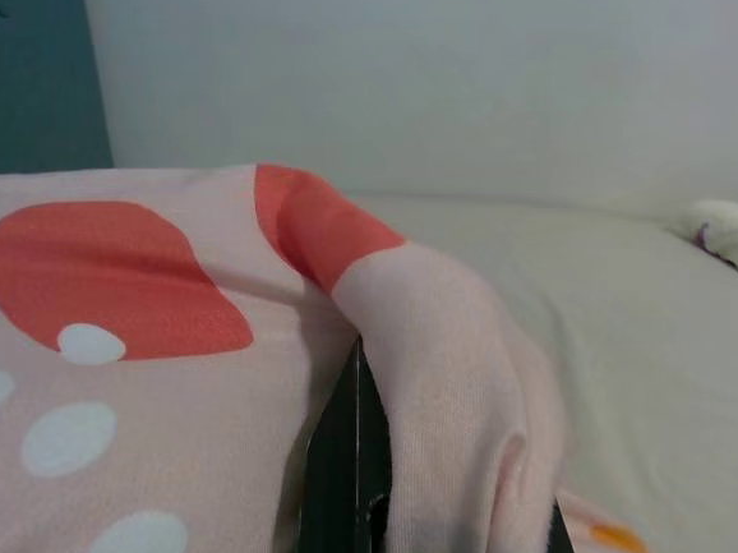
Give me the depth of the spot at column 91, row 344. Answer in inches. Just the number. 3.6
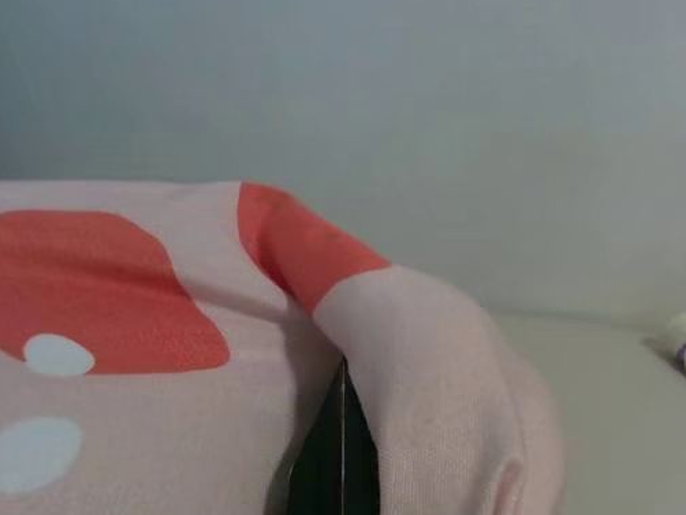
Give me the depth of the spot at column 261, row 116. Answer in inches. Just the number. 32.6
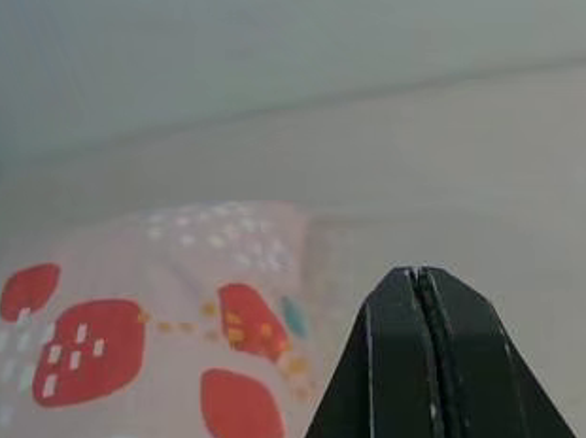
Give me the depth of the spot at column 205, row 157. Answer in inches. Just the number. 35.7
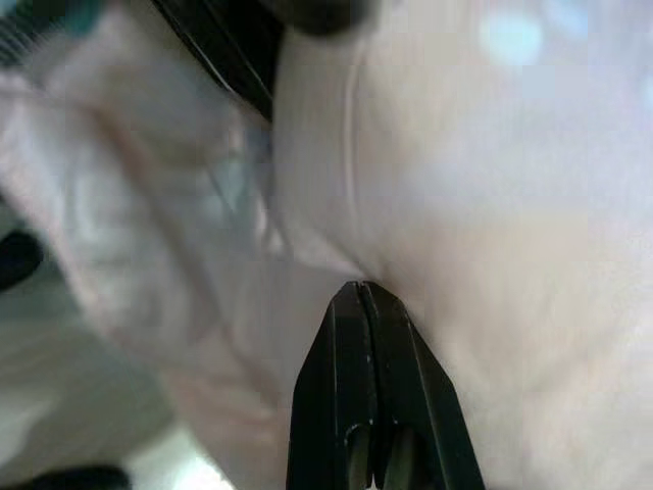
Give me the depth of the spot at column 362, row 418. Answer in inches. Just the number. 2.6
